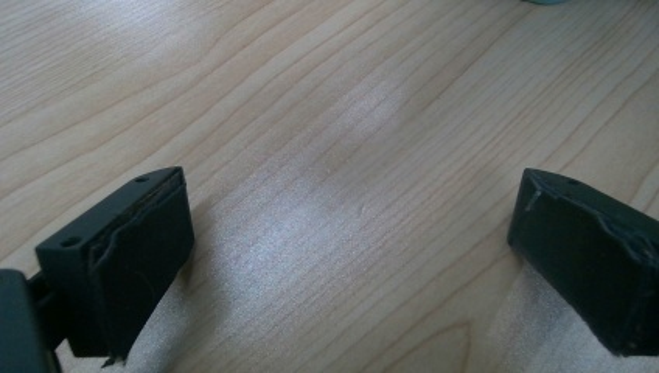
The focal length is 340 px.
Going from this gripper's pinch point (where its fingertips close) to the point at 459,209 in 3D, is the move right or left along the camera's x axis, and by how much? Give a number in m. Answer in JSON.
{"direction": "right", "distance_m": 0.030}

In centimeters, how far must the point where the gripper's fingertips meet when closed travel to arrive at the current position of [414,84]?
4.4

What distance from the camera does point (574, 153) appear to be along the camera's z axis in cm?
11.1

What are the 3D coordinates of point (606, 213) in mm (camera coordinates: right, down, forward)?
(51, 5, 61)

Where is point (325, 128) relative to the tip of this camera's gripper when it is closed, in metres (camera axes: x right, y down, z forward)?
(-0.011, -0.021, 0.001)

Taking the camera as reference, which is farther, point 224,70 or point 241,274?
point 224,70

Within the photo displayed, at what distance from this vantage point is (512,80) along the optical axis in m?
0.122

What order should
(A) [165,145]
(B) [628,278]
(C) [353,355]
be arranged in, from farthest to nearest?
(A) [165,145] > (C) [353,355] > (B) [628,278]

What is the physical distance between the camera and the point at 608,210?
2.43 inches

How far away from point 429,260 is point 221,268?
5.9cm

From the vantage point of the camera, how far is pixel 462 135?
113mm

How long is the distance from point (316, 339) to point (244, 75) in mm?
90

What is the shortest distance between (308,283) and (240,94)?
69 mm

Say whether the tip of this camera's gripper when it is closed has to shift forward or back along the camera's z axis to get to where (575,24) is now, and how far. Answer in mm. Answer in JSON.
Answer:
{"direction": "forward", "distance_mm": 23}

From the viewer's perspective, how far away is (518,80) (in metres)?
0.122

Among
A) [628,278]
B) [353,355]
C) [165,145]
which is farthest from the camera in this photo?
[165,145]

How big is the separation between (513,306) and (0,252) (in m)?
0.144

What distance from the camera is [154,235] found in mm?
71

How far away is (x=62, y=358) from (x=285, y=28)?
122 millimetres

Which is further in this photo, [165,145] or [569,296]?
[165,145]

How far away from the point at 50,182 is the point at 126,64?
48mm

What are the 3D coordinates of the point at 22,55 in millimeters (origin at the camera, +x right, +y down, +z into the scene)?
(-112, -48, 122)

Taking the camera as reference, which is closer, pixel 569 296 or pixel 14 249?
pixel 569 296

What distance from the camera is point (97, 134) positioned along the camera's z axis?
4.32 inches

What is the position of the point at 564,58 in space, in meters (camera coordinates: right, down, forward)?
(0.089, -0.049, 0.127)

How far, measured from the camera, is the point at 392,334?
0.089 m

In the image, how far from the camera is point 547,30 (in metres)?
0.133
